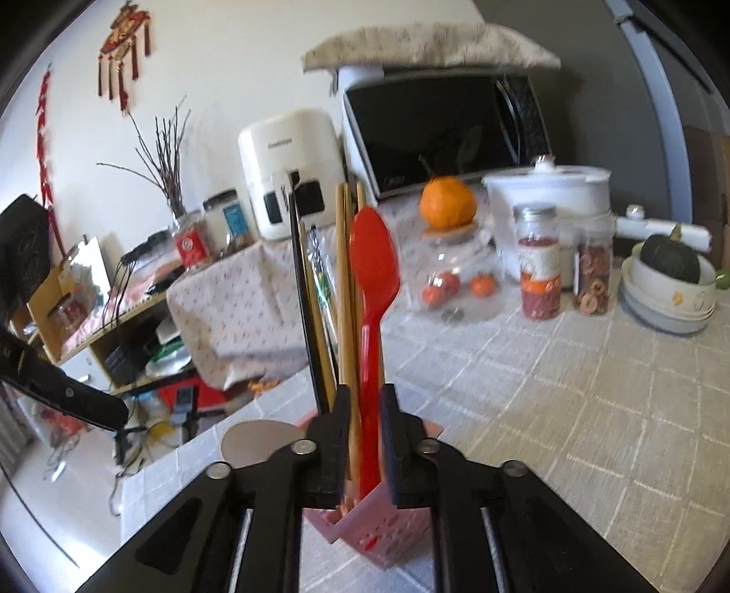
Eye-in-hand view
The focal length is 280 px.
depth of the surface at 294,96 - 63.8 cm
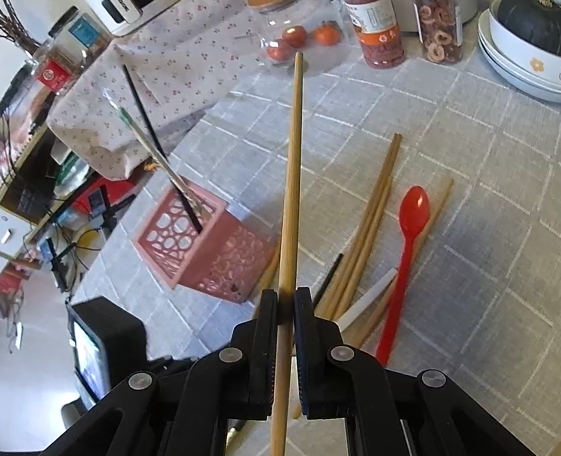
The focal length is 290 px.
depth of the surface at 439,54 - 28.3 cm
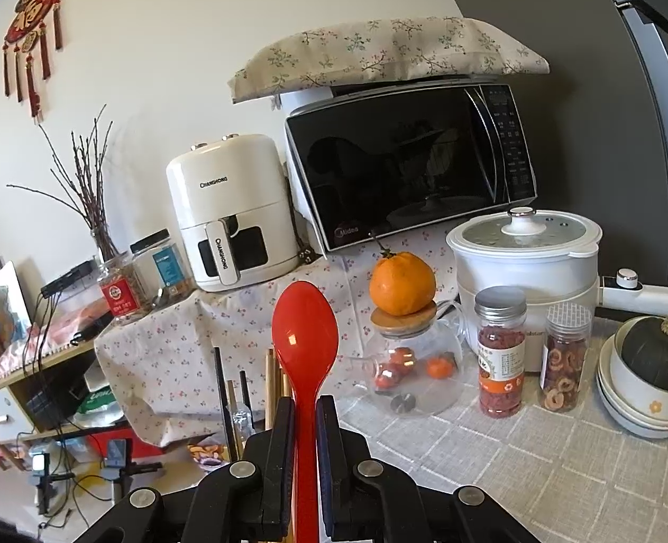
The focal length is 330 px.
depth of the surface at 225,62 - 72.2 cm
